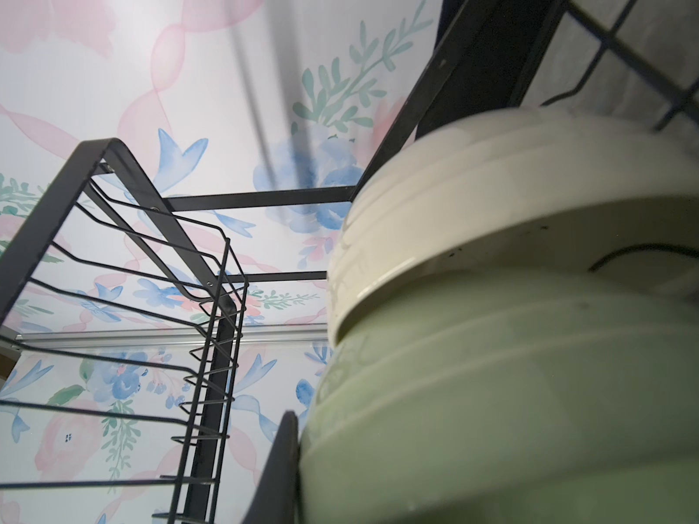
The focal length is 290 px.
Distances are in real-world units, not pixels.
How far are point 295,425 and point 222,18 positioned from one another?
261 millimetres

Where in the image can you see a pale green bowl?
(524,408)

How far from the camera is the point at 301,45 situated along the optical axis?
22.9 centimetres

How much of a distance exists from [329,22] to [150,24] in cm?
13.6

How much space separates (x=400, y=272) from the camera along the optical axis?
8.3 centimetres

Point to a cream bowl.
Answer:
[524, 204]

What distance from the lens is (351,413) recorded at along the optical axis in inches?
2.74

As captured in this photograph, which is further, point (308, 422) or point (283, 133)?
point (283, 133)

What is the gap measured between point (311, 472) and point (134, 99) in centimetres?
32.1

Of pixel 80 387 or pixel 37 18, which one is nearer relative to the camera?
pixel 37 18

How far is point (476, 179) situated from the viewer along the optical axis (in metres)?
0.08

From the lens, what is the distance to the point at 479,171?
0.269ft

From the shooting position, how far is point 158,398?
0.60 m

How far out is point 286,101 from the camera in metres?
0.26

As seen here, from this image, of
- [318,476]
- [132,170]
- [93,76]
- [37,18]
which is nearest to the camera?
[318,476]

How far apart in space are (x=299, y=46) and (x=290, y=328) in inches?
21.05

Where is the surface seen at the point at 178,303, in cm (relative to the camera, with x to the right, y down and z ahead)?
(-35.0, 7.8, 56.0)

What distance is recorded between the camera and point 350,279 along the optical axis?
0.10m

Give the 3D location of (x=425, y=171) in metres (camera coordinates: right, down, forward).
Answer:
(0.022, -0.026, 0.093)
